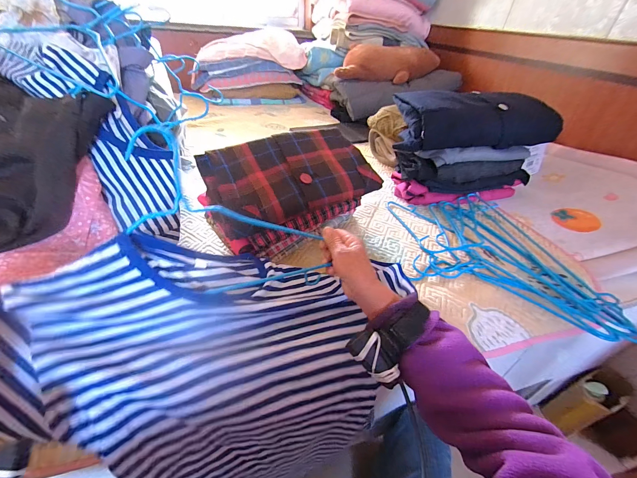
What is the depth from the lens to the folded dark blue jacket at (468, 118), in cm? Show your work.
Opposite edges: (404, 122), (560, 115)
True span across the view: about 40.0 cm
Span in the image = sqrt((560 - 404)^2 + (122 - 115)^2) = 156 px
Focal length: about 280 px
Depth = focal length * true span / span in the image = 280 * 40.0 / 156 = 71.8 cm
